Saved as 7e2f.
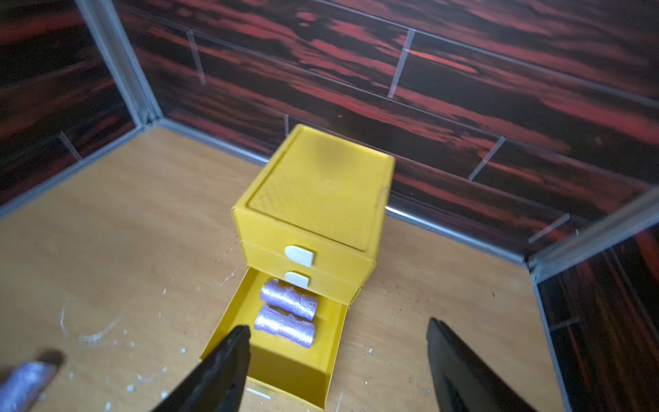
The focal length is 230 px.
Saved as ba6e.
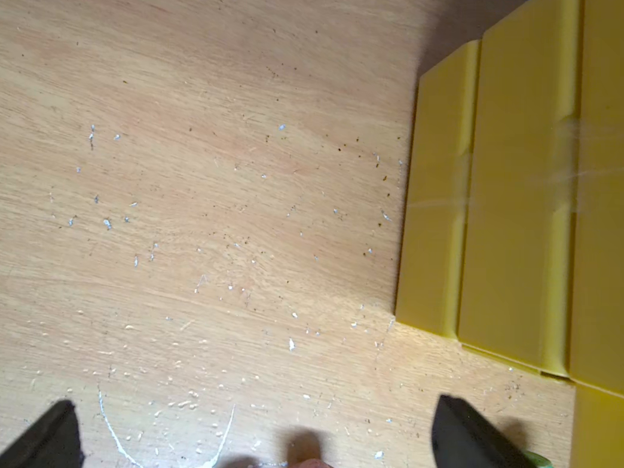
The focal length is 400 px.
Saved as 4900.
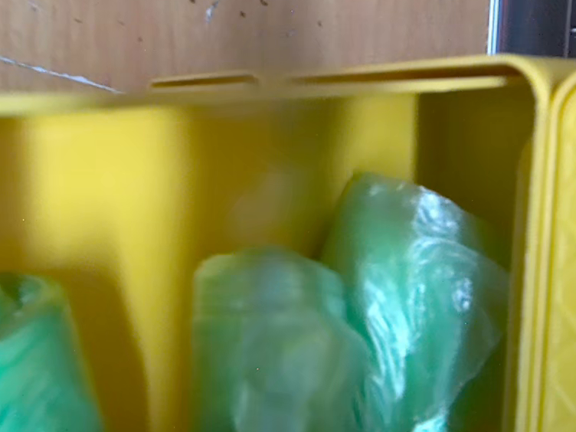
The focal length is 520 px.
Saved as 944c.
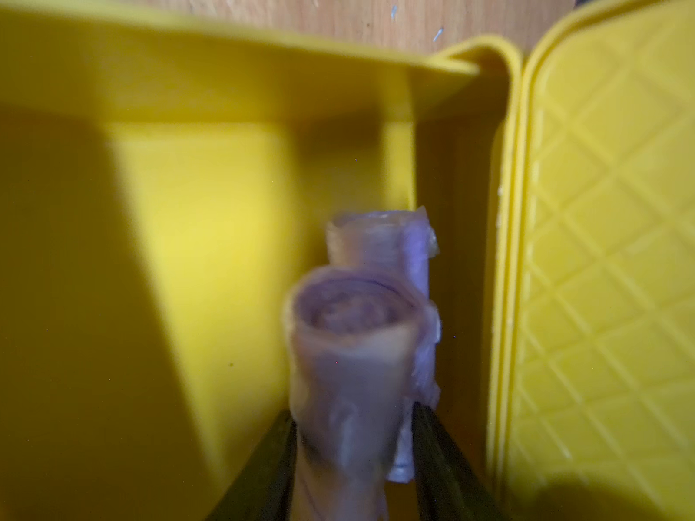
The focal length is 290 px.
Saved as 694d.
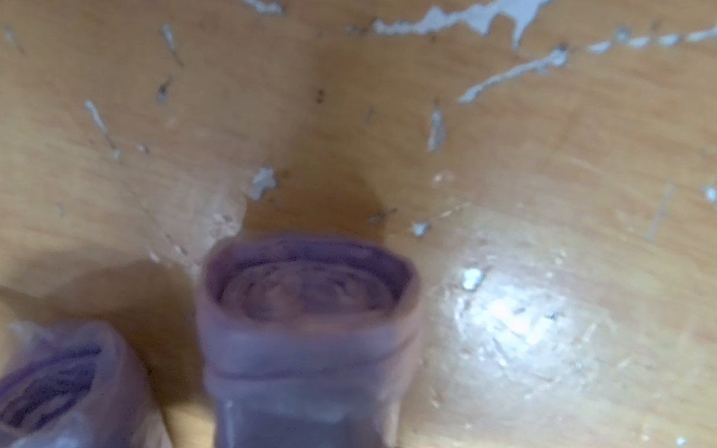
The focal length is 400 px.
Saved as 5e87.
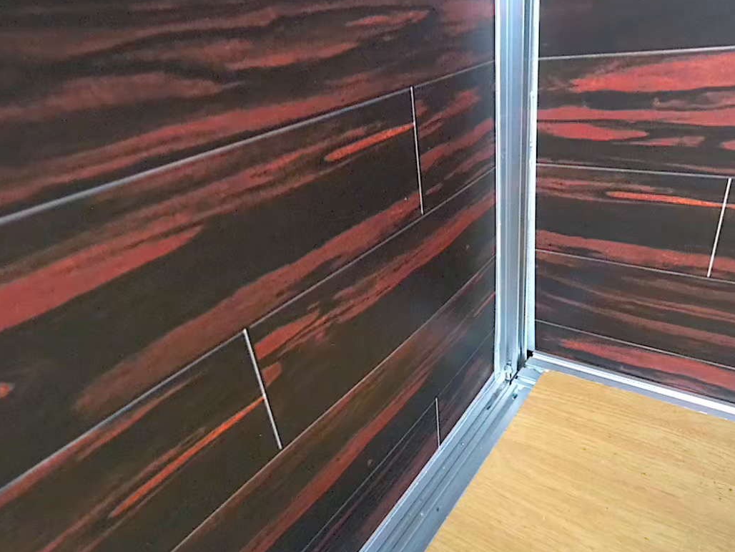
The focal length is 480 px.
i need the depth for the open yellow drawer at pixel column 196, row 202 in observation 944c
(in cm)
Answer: 9.1 centimetres
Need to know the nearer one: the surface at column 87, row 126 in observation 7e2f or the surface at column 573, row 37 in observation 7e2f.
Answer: the surface at column 573, row 37 in observation 7e2f
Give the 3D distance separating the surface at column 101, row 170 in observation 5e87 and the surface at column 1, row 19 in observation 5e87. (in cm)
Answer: 6.3 centimetres
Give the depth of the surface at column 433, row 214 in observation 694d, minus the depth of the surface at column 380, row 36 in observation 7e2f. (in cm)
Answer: -31.4 centimetres
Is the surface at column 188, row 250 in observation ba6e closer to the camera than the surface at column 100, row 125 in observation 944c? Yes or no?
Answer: no
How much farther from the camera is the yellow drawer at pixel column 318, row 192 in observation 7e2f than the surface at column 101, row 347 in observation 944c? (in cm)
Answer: 24.3 centimetres
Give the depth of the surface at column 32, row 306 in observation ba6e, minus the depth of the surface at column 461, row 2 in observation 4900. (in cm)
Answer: -8.5 centimetres
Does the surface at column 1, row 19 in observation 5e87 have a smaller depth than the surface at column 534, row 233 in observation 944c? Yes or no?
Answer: no
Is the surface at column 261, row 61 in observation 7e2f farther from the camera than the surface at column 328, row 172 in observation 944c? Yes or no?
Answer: yes
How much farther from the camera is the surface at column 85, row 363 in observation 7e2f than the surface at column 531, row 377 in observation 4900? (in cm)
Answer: 24.5 centimetres
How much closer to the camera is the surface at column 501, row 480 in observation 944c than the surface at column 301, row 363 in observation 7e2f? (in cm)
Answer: 29.9 centimetres
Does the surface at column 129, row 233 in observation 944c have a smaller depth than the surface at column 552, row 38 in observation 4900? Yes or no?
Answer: yes
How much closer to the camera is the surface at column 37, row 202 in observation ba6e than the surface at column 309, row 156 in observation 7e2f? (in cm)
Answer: 10.7 centimetres
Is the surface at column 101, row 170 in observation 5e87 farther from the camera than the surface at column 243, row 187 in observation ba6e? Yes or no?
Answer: no
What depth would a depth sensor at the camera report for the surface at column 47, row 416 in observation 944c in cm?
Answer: 7.7 centimetres
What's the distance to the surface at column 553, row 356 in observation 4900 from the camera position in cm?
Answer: 9.5 centimetres
